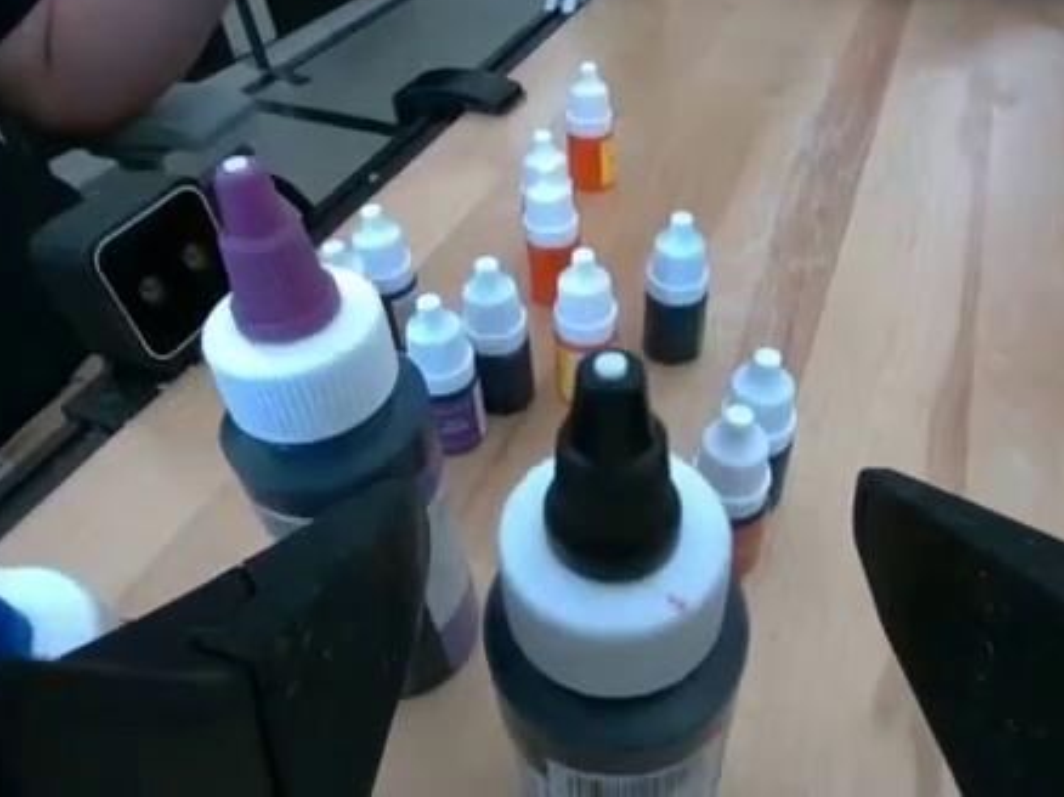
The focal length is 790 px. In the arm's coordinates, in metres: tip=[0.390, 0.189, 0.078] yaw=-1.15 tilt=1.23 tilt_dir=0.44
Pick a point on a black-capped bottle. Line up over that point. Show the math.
Black-capped bottle: at (610, 579)
Going straight down, the gripper lands at: (646, 751)
Gap right in the picture ≈ -0.005 m
Gap up in the picture ≈ -0.018 m (measured in the arm's xy plane; from this camera angle, the point appears above the landing spot)
Picture right, in the arm's axes = (cos(yaw), sin(yaw)) = (cos(-1.15), sin(-1.15)) = (0.408, -0.913)
Picture up, in the arm's axes = (-sin(yaw), cos(yaw)) = (0.913, 0.408)
Move = gap right × picture right + gap up × picture up = -0.005 × (0.408, -0.913) + (-0.018) × (0.913, 0.408) = (-0.018, -0.003) m
Goal = tip + move = (0.390, 0.189) + (-0.018, -0.003) = (0.372, 0.186) m
Distance to move = √((-0.018)² + (-0.003)²) = 0.018 m
Lined up already (within 0.02 m)? 0.018 < 0.02, so yes
